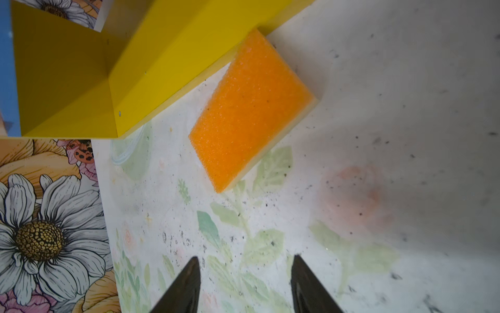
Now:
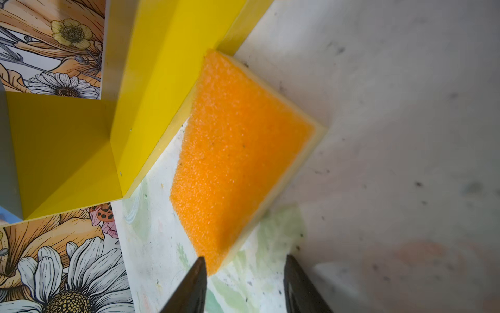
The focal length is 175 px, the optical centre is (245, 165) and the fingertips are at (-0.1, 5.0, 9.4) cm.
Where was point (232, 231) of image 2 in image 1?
[245, 159]
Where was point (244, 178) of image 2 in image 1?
[263, 123]
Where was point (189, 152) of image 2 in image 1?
[219, 100]
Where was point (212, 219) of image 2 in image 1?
[229, 151]
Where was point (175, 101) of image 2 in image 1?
[207, 59]
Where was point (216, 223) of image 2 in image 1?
[232, 154]
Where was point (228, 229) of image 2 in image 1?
[242, 158]
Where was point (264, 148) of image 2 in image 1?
[282, 104]
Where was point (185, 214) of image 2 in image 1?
[203, 148]
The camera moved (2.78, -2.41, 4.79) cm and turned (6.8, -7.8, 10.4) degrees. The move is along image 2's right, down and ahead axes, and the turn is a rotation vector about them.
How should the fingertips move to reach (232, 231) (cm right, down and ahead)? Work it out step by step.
Same point in image 1: (245, 159)
Lens distortion: small, but non-square pixels can throw off triangulation
Depth ≈ 9.9 cm
Right of the camera ≈ -0.7 cm
Down from the camera ≈ 3.5 cm
From the fingertips = (right, down, depth) - fingertips = (-0.7, 3.5, 9.9) - (-0.1, 5.0, 9.4) = (-0.6, -1.5, 0.5) cm
Would the fingertips close on that exact spot? maybe
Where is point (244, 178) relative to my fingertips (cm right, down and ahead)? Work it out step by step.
Same point in image 1: (263, 123)
Lens distortion: small, but non-square pixels can throw off triangulation
Depth ≈ 8.6 cm
Right of the camera = (x - centre x) · depth / focal length = (244 - 245) · 8.6 / 175 = 0.0 cm
Down from the camera = (y - centre y) · depth / focal length = (178 - 165) · 8.6 / 175 = 0.6 cm
From the fingertips = (right, down, depth) - fingertips = (0.0, 0.6, 8.6) - (-0.1, 5.0, 9.4) = (0.1, -4.4, -0.8) cm
Would the fingertips close on that exact spot? no
